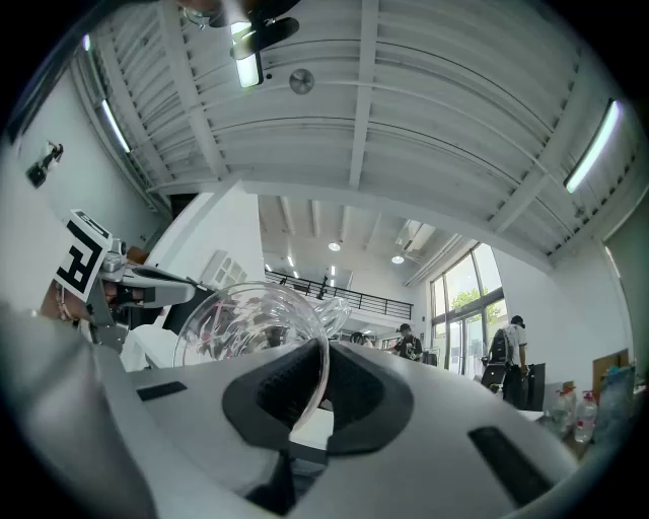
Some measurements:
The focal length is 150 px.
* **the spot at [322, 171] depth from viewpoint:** 1.61 m
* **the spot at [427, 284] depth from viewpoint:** 5.97 m
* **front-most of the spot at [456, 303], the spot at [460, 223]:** the spot at [460, 223]
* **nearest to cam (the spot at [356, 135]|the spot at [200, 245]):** the spot at [356, 135]
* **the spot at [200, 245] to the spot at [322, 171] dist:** 2.14 m
